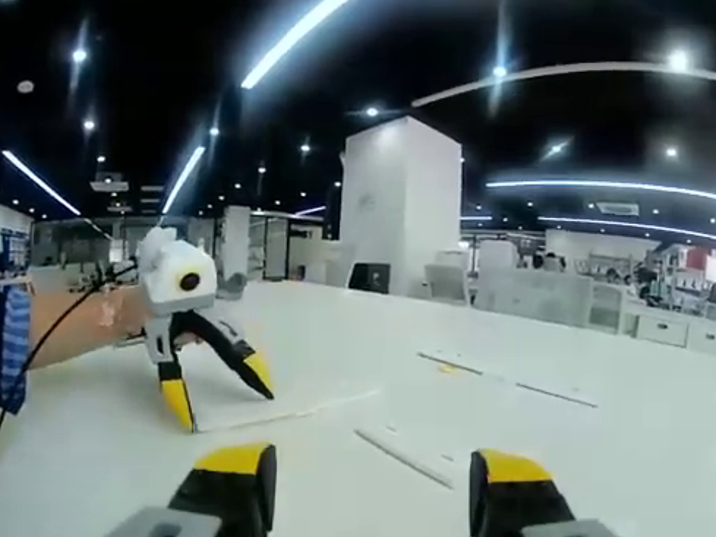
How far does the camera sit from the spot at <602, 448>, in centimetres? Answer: 15.5
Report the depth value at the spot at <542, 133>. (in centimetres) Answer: 299.5
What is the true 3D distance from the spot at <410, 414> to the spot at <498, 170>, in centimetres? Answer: 463.1
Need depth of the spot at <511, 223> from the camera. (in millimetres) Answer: 4626
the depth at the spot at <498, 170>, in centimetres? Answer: 408.7
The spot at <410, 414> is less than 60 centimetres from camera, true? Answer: Yes
